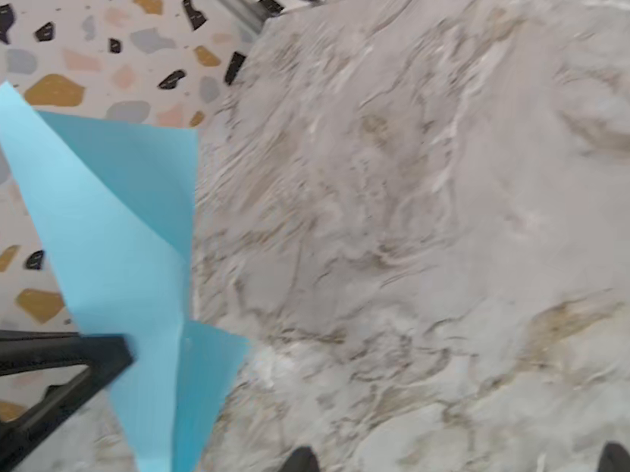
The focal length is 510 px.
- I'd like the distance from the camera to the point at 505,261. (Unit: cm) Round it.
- 32 centimeters
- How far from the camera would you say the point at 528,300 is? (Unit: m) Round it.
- 0.30 meters
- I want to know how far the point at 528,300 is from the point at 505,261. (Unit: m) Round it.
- 0.03 meters
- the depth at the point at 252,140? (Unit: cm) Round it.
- 67 centimeters
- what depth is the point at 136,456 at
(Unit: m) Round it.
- 0.30 meters
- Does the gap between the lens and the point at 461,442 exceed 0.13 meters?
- yes
